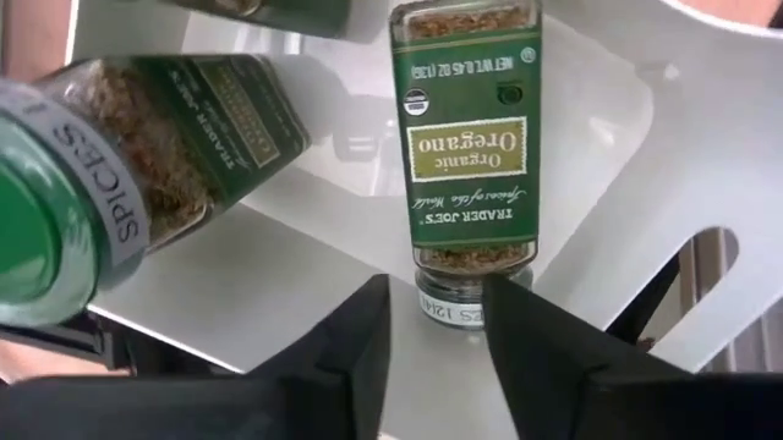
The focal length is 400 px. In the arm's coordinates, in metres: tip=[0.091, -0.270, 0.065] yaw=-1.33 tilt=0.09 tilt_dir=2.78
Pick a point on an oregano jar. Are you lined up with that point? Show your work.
Oregano jar: pixel (466, 135)
Going straight down, the gripper lands at: (429, 252)
Offset right in the image: about 0.010 m
Offset up in the image: about 0.039 m
Image right, in the arm's axes = (cos(yaw), sin(yaw)) = (cos(-1.33), sin(-1.33)) = (0.238, -0.971)
Image up, in the arm's axes = (-sin(yaw), cos(yaw)) = (0.971, 0.238)
Move = offset right * image right + offset up * image up = 0.010 * (0.238, -0.971) + 0.039 * (0.971, 0.238) = (0.040, 0.000) m
Goal = tip + move = (0.091, -0.270) + (0.040, 0.000) = (0.131, -0.270) m
Length of the move = sqrt(0.040^2 + 0.000^2) = 0.040 m
Lined up (within 0.02 m)? 0.040 >= 0.02, so no
